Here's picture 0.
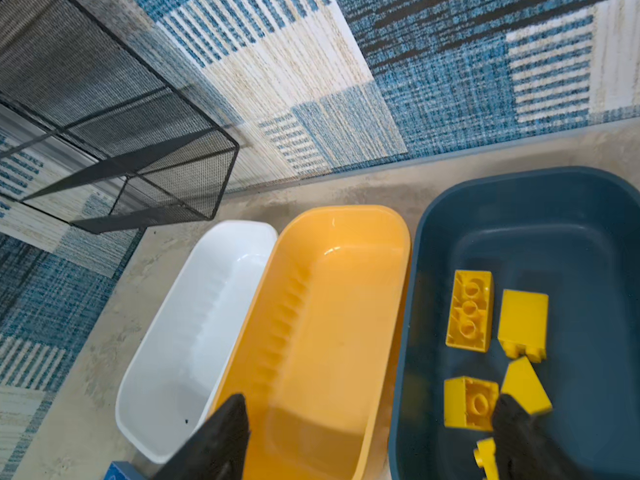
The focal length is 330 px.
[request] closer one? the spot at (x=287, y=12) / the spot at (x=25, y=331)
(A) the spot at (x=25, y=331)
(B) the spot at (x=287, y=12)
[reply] (B)
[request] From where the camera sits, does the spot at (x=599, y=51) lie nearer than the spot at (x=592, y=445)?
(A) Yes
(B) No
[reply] (B)
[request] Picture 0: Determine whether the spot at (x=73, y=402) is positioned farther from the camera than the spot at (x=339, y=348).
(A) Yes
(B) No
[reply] (A)
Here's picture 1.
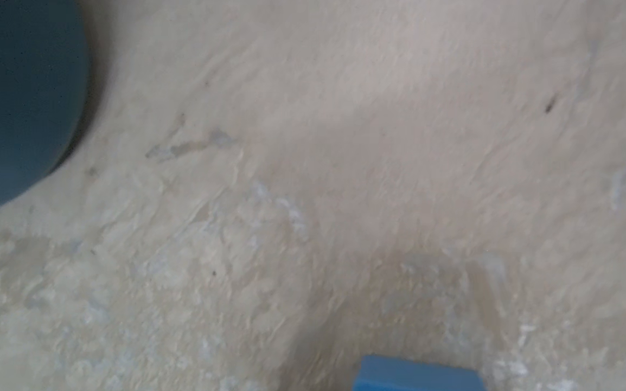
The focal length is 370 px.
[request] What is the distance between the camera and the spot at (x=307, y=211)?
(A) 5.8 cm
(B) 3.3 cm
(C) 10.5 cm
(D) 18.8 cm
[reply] (C)
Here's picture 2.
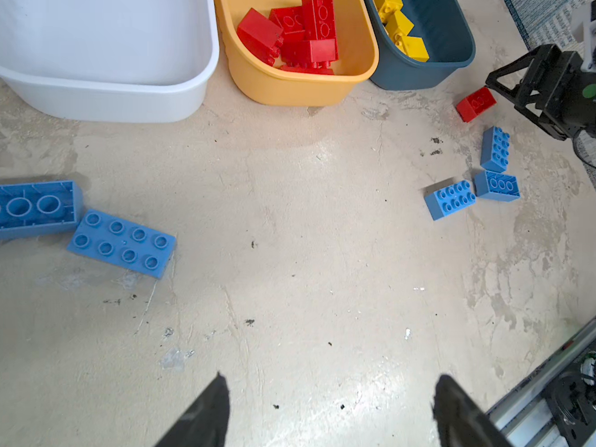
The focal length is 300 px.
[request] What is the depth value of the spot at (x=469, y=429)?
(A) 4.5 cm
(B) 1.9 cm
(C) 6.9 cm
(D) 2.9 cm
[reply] (C)
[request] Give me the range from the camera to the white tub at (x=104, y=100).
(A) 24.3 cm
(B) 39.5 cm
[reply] (A)
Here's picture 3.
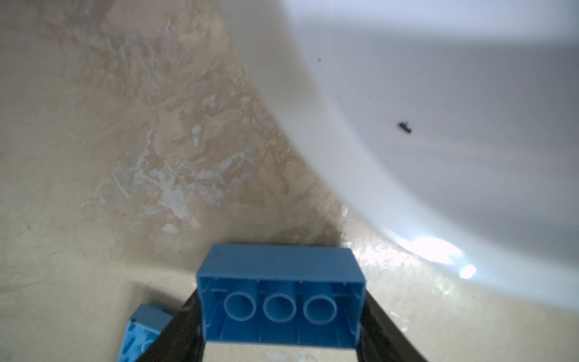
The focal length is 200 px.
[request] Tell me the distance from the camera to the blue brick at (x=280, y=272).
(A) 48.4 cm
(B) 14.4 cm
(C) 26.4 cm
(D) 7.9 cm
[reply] (D)
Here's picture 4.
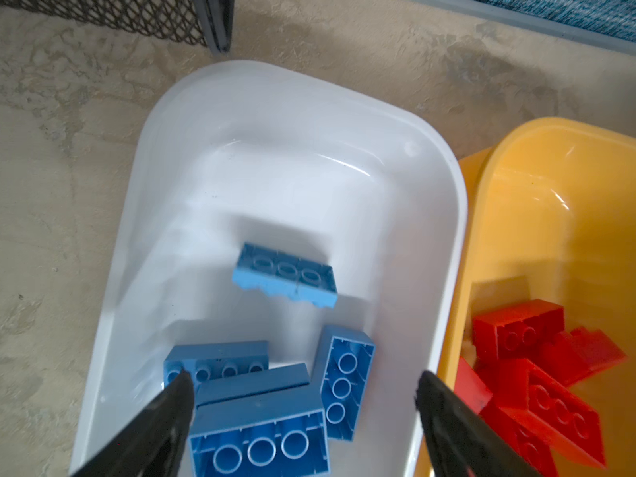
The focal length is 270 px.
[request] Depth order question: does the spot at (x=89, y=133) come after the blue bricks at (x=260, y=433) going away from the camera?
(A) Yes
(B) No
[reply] (A)
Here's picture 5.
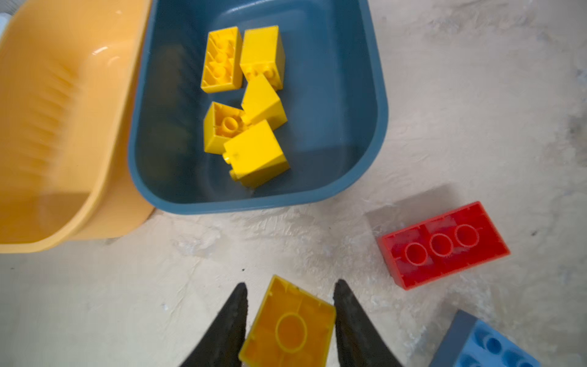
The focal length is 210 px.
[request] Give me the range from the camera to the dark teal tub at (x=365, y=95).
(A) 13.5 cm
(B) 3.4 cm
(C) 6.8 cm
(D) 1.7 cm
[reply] (A)
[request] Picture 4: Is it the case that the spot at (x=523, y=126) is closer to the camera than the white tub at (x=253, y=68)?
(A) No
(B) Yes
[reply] (A)
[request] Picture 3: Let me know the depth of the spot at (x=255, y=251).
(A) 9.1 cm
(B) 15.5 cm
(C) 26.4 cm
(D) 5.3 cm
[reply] (A)
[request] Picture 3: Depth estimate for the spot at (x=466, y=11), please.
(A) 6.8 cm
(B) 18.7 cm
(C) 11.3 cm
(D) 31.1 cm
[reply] (A)
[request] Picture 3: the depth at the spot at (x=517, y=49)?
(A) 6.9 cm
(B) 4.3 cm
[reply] (A)
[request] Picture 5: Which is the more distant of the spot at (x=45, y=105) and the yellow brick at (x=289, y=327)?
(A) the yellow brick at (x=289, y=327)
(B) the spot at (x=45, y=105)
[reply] (B)
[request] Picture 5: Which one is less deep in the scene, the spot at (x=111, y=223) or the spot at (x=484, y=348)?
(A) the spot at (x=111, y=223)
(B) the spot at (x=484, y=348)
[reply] (B)
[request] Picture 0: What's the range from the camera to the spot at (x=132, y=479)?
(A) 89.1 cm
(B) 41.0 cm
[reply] (B)
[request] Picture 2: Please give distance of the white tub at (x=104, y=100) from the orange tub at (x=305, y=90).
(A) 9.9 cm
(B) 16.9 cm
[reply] (B)
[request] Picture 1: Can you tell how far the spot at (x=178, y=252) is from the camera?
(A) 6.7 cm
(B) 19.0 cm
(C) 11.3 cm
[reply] (C)
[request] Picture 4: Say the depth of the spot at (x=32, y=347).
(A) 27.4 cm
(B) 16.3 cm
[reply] (B)
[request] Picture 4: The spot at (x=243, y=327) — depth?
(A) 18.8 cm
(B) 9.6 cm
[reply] (A)
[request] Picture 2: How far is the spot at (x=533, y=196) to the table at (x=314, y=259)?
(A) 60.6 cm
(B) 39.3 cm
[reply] (B)
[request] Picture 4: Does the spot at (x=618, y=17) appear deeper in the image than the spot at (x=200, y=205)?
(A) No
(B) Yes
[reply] (B)
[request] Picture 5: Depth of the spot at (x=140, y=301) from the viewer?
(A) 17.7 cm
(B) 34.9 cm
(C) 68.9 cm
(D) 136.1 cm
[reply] (A)
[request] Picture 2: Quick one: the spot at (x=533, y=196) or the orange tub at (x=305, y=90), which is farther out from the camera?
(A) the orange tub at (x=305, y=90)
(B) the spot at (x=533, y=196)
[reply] (B)
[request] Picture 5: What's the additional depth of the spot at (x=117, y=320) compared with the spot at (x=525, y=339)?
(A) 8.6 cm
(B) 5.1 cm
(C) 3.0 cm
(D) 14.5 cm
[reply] (B)
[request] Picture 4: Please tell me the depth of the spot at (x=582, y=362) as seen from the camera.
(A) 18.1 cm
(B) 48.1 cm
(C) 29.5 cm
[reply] (A)
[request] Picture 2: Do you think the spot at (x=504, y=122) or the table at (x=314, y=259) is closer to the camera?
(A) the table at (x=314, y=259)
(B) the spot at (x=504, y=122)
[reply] (A)
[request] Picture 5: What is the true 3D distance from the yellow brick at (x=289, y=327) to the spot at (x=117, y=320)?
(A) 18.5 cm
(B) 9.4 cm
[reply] (A)
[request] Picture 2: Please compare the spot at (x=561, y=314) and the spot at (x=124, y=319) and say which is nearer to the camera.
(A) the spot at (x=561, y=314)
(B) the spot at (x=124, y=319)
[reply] (B)
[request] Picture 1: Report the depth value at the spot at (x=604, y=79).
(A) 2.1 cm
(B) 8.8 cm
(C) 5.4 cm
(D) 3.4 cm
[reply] (B)
